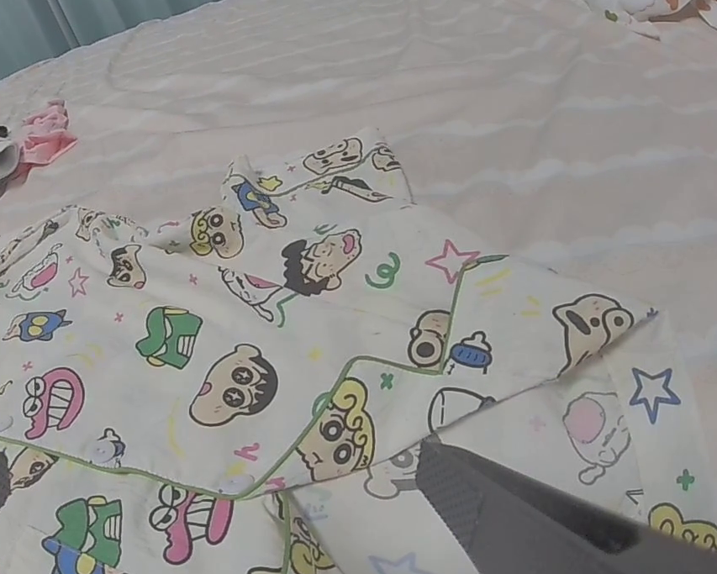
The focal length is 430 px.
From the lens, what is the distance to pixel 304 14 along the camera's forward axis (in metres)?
0.71

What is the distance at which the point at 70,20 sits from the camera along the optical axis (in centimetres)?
116.0

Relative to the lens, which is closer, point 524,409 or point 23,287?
point 524,409

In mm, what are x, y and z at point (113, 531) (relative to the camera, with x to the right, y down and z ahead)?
(-109, 124, 174)

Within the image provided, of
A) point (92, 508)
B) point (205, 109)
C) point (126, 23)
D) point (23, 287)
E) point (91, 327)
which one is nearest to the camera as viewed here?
point (92, 508)

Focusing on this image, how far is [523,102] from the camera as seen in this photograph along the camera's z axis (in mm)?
387

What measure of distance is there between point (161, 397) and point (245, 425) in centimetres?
5.6

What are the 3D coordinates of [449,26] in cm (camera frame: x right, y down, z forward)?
(14.0, -33.4, 53.7)

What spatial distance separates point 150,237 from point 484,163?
0.26 m

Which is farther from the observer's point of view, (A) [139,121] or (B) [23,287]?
(A) [139,121]

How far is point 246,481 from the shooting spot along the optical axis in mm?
190

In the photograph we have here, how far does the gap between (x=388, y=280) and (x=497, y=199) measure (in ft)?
0.37

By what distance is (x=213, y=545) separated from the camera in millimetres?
173

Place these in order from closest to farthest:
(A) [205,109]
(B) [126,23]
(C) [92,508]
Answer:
(C) [92,508]
(A) [205,109]
(B) [126,23]

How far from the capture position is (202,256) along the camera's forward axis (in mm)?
291

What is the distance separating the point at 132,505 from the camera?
0.18 metres

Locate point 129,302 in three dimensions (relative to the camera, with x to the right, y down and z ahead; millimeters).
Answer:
(-154, 13, 270)

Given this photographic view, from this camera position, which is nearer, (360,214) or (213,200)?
(360,214)

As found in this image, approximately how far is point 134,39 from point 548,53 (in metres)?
0.97

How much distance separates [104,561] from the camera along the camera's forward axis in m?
0.17

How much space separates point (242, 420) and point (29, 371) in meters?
0.16

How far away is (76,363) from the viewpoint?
238 mm

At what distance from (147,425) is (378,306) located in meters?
0.14
